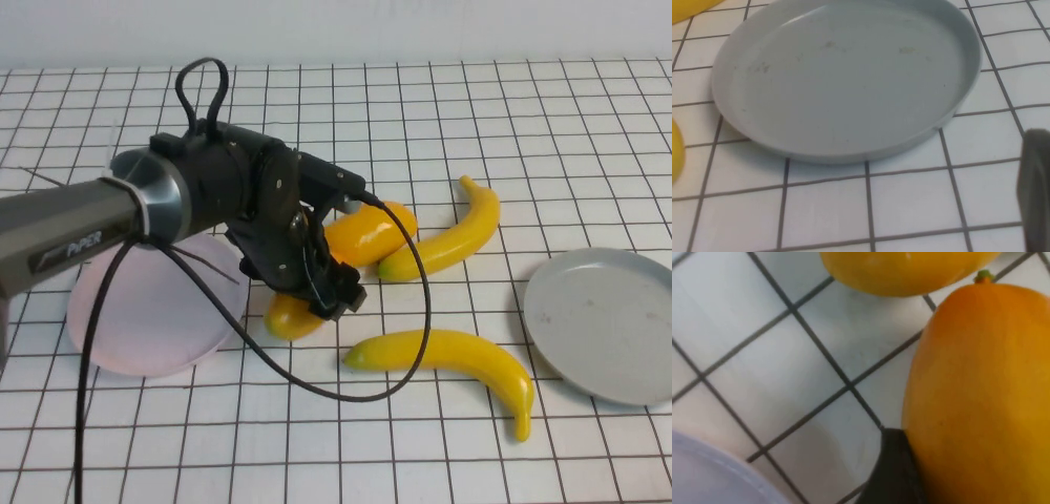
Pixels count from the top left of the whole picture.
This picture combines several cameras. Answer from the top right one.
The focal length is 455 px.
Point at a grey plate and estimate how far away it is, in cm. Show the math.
Position in the image: (846, 70)
Edges: (712, 84), (981, 61)
Apparent size = sqrt((981 - 712)^2 + (84 - 61)^2) = 270 px
Real size: about 18.2 cm
Distance from the camera = focal length * real size / apparent size = 455 * 18.2 / 270 = 30.7 cm
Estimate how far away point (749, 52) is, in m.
0.347
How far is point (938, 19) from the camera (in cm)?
35.9
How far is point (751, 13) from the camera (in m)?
0.398
